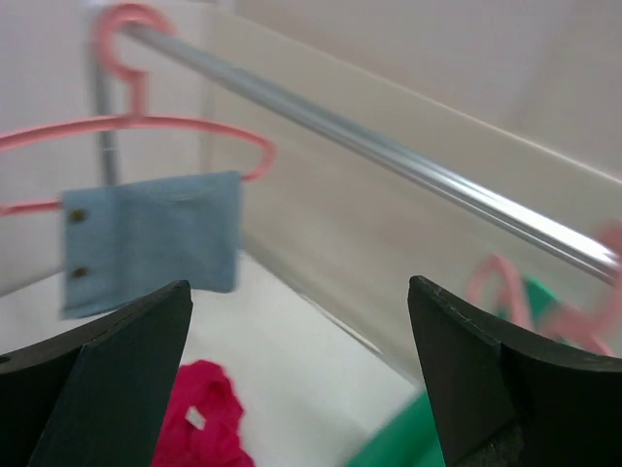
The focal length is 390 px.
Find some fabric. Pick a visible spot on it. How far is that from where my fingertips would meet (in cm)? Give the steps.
Where the fingertips would meet: at (299, 286), depth ≈ 14.9 cm
Fabric: at (143, 235), depth ≈ 51.2 cm
Ahead = object depth − fingertip depth = 51.2 − 14.9 = 36.3 cm
Right of the fingertips ≈ -22.2 cm
Down from the fingertips ≈ -2.0 cm
Distance = √(ahead² + right² + down²) = √(36.3² + (-22.2)² + (-2.0)²) = 42.6 cm
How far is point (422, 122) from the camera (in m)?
0.628
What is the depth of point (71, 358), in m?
0.077
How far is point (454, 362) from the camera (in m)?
0.100
